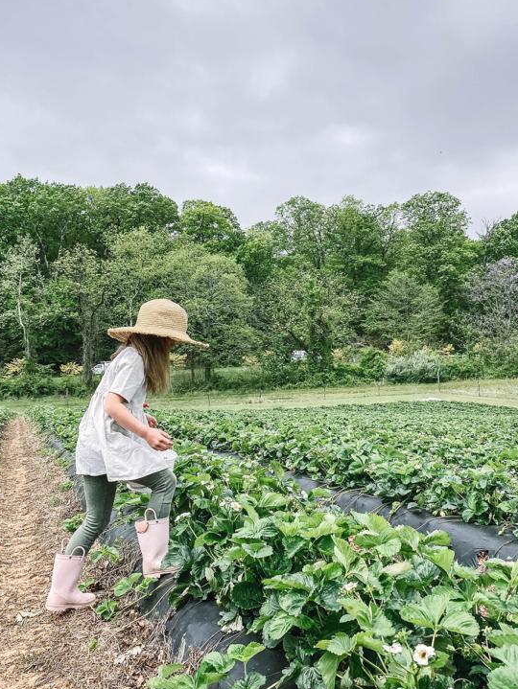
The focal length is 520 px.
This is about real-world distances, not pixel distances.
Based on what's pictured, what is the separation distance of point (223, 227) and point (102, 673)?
163 feet

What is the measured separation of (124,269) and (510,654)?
33.3 metres

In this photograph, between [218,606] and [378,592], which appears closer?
[378,592]

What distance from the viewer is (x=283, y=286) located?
3587 centimetres

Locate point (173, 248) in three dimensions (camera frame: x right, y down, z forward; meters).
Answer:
(-6.61, -7.43, 39.72)

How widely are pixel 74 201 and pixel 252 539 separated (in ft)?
157

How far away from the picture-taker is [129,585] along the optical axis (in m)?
3.33

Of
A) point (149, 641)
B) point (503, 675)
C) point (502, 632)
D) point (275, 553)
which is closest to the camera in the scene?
point (503, 675)

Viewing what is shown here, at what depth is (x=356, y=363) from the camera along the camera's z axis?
34242mm

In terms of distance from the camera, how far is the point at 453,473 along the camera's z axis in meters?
4.57

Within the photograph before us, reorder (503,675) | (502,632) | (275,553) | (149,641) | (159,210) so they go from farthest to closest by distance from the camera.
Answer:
(159,210) > (149,641) > (275,553) > (502,632) > (503,675)

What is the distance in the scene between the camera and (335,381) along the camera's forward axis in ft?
109

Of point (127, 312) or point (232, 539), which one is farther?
point (127, 312)

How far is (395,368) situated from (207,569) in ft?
104

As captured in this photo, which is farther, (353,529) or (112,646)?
(112,646)

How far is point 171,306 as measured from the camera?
3279 millimetres

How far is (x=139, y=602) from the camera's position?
3.44 m

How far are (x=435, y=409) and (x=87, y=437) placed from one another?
16712 mm

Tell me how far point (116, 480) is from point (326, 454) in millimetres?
3179

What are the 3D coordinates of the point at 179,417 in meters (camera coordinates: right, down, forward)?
(-1.66, 1.50, 11.15)

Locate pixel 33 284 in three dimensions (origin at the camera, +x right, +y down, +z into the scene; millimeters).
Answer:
(-16446, -4448, 37634)

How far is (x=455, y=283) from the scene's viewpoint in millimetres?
47825

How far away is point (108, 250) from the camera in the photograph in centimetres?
3756
